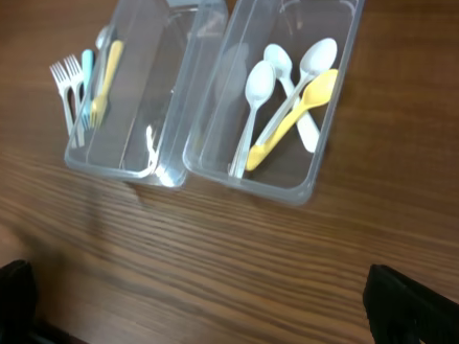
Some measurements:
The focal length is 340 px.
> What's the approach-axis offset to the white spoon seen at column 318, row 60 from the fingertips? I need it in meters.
0.361 m
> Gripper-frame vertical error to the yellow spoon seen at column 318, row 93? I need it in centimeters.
Down 3.0 cm
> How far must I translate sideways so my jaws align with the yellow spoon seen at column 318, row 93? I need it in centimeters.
Right 14.0 cm
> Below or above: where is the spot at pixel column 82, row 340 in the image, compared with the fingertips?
Below
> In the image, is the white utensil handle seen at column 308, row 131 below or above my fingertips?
Above
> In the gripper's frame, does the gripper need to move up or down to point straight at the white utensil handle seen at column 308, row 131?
Down
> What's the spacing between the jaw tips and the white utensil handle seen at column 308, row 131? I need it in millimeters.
336 mm
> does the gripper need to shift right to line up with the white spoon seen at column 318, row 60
Yes
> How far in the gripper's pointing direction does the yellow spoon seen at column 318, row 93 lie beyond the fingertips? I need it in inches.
12.9 in
